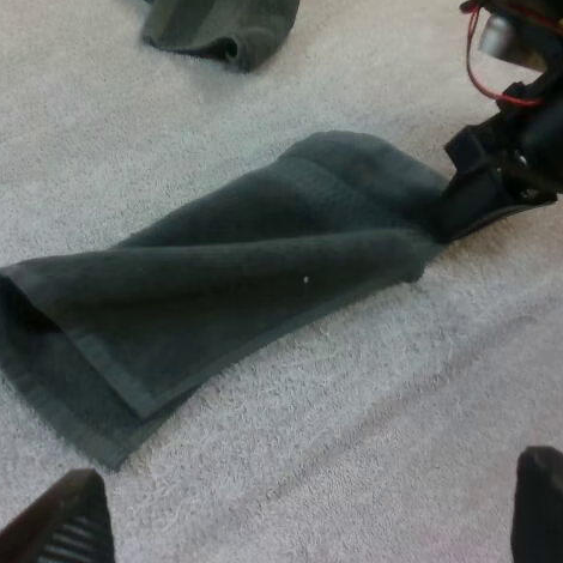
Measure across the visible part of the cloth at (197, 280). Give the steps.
Physical size ~ 29.7 cm
Edge pixels: (20, 391), (401, 153)
Apparent size = sqrt((401 - 20)**2 + (391 - 153)**2) = 449 px
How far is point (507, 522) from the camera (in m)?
0.414
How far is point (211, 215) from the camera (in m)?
0.470
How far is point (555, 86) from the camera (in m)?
0.394
